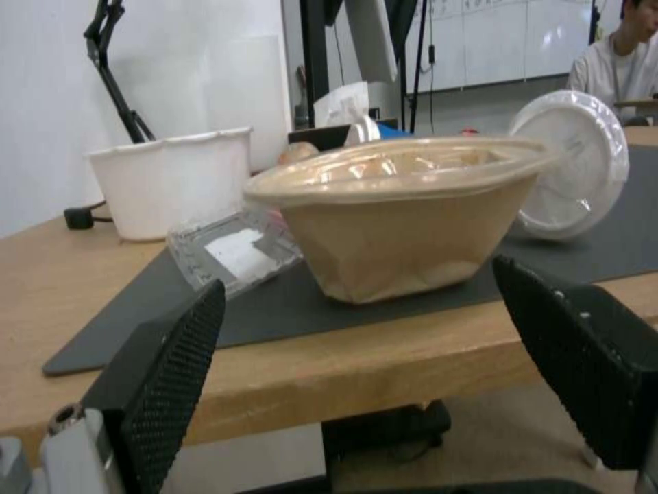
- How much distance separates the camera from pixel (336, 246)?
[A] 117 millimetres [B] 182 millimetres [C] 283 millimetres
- B
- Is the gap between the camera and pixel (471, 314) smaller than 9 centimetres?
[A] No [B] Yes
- A
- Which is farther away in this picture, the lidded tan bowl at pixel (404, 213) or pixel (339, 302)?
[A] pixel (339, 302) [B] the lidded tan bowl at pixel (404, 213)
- A
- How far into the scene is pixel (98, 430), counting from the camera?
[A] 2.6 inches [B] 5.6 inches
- A
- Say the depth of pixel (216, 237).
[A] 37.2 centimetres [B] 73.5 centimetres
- A
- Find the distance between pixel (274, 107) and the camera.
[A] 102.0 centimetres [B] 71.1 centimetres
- B
